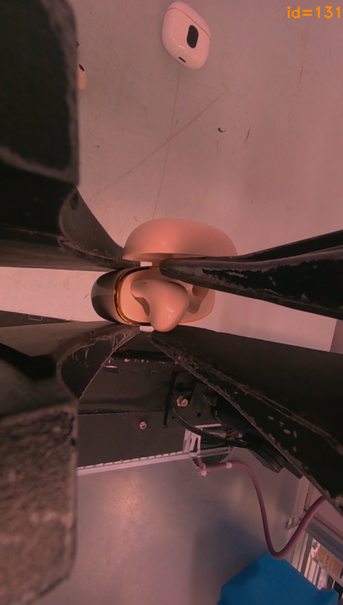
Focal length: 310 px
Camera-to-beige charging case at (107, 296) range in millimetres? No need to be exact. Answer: approximately 114 mm
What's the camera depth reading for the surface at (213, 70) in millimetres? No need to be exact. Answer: approximately 348 mm
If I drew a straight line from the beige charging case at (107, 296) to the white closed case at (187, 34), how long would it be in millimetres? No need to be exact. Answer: approximately 324 mm
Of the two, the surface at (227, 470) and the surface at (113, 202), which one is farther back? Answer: the surface at (227, 470)
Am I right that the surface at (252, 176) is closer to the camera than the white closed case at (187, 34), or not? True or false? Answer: false
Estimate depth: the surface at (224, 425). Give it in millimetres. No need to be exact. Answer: approximately 420 mm
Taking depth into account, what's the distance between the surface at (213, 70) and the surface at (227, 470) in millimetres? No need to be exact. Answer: approximately 531 mm
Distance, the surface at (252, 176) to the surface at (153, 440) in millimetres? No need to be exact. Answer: approximately 359 mm
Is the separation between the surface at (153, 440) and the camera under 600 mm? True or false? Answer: true
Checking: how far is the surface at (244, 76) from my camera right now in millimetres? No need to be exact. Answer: approximately 374 mm
